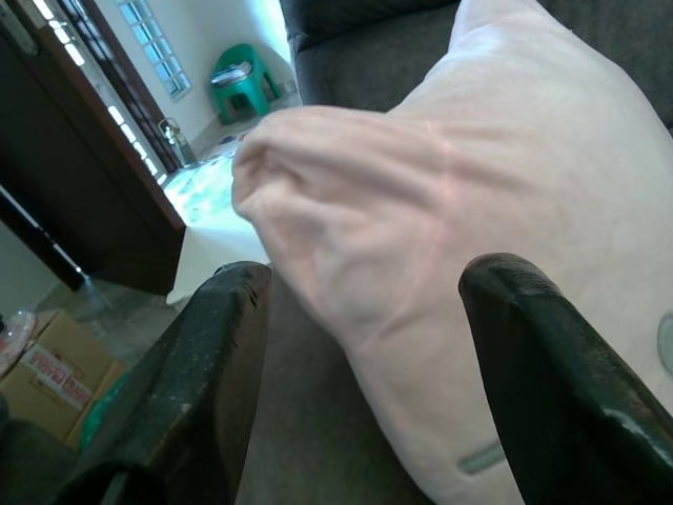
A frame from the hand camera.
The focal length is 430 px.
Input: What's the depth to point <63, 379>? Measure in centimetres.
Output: Maybe 89.5 cm.
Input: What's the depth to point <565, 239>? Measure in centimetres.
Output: Maybe 22.2 cm.
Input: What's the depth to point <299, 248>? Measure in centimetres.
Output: Maybe 23.3 cm.
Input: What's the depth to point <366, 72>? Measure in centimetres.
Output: Maybe 56.0 cm.
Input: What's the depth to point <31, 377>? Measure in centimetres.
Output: Maybe 83.9 cm.
